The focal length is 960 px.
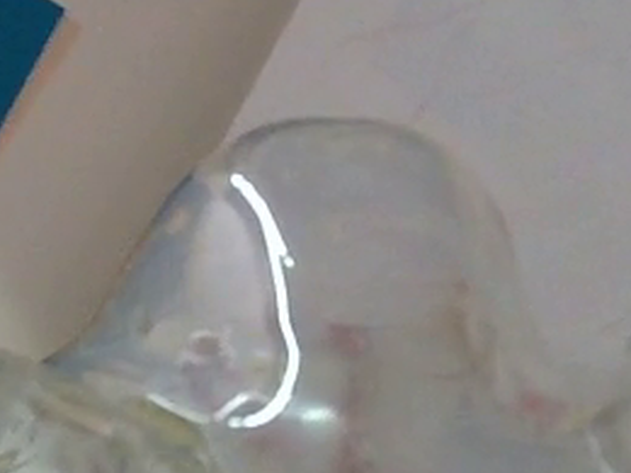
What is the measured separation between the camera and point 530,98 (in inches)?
19.02

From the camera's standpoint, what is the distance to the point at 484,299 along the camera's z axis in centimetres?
42.7

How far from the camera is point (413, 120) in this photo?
547 mm

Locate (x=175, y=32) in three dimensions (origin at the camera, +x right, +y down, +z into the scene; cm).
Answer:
(-10.8, -15.7, 74.7)

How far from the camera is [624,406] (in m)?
0.351

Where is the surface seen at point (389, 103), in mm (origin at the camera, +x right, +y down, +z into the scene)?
(44, -79, 573)

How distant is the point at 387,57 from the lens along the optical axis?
59.8cm

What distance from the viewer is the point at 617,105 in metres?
0.437

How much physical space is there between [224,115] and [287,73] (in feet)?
0.369

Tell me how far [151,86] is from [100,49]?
1.91 inches

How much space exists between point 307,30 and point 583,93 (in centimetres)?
28.2

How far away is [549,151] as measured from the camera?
0.456 m

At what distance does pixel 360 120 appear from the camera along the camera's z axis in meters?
0.583

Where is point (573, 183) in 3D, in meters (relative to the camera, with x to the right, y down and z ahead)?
(0.118, -0.024, 0.435)

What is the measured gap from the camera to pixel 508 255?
0.445 metres
